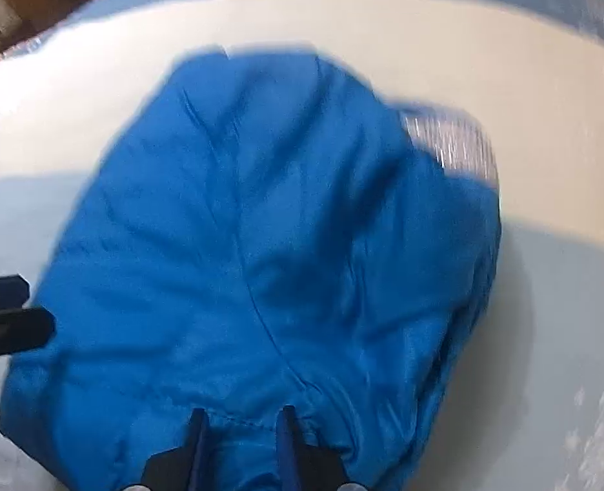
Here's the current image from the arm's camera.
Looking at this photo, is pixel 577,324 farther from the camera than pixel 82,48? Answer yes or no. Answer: no
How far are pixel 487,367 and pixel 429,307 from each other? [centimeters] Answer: 10.4 cm
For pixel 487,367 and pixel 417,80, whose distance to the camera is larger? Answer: pixel 417,80
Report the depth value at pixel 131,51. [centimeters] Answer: 45.6 cm
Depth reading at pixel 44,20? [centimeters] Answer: 197.3 cm
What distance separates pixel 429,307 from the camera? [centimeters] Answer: 14.5 cm
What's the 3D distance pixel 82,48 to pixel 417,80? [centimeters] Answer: 50.2 cm
